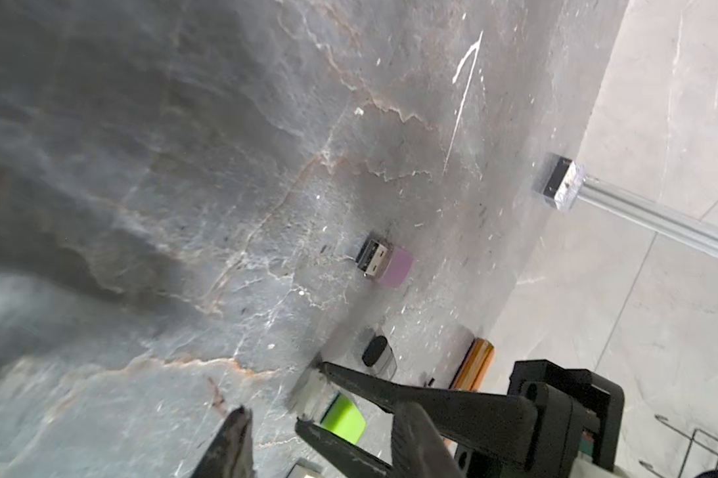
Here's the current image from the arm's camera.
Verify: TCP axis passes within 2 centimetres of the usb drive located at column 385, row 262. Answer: No.
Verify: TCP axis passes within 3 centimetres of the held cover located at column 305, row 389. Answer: No.
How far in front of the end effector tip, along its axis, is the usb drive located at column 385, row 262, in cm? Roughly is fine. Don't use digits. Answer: Nine centimetres.
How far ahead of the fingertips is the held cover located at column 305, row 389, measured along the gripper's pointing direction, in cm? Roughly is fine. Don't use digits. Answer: Seven centimetres.
